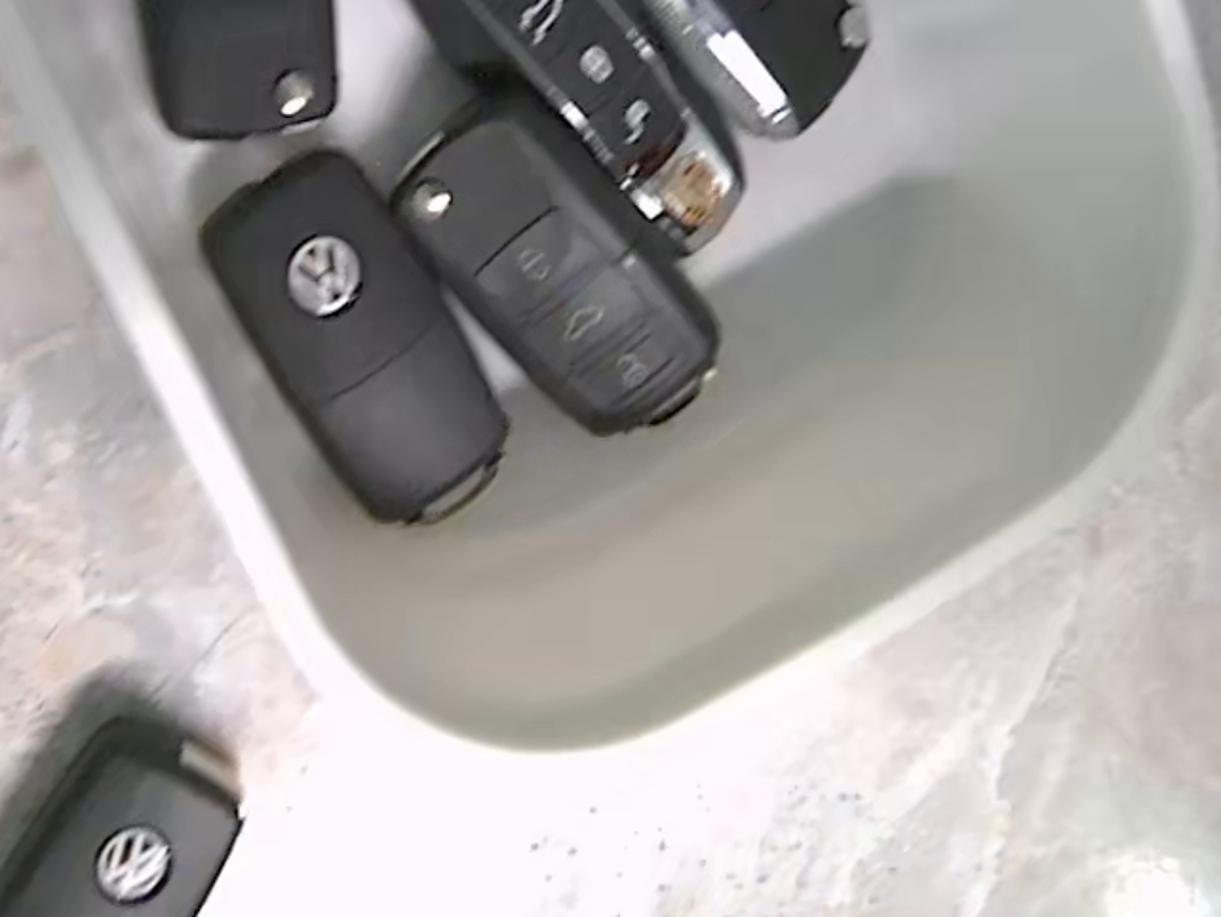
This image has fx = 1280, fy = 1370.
- is the car key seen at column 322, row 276 narrow enough for a gripper opening of 2 cm? Answer in JSON.
- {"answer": false}
- answer left or right: which way must the car key move to be horizontally centred in the image? Answer in JSON.
- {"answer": "right"}
